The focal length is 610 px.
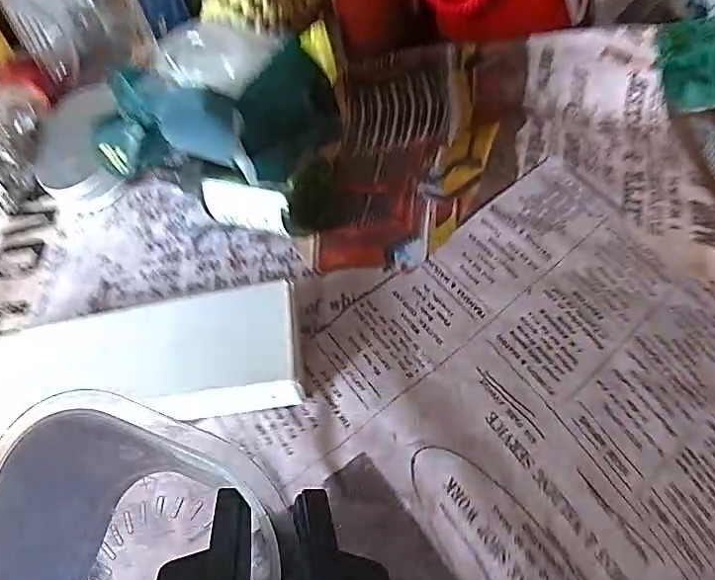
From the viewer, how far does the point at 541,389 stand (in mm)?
221

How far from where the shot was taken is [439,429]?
0.713 feet

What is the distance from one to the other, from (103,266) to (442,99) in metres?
0.20

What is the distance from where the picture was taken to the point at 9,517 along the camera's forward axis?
136mm

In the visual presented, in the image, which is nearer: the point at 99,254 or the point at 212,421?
the point at 212,421

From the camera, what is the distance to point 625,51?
10.81 inches

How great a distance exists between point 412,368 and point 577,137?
0.15 m

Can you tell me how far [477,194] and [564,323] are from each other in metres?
0.08

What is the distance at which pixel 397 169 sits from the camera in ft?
0.95

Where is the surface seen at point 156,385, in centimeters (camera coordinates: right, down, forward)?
(-7.7, 3.7, 22.4)

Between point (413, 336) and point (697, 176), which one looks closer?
point (413, 336)

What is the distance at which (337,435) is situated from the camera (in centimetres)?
22.1

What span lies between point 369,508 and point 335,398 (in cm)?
4.6

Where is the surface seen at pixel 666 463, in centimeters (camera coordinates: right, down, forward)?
(11.5, 5.9, 19.6)

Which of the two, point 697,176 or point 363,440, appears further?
point 697,176

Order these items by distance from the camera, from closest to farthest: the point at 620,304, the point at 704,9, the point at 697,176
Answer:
the point at 620,304 → the point at 697,176 → the point at 704,9

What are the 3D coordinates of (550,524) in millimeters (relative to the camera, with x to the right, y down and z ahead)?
(69, 78, 191)

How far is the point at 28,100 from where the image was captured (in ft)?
1.10

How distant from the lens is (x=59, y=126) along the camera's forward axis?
32.4cm

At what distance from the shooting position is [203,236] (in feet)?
0.95

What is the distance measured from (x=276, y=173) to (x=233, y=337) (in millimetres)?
69

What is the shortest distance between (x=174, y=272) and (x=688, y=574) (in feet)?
0.83

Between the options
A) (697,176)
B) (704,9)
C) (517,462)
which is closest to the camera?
(517,462)
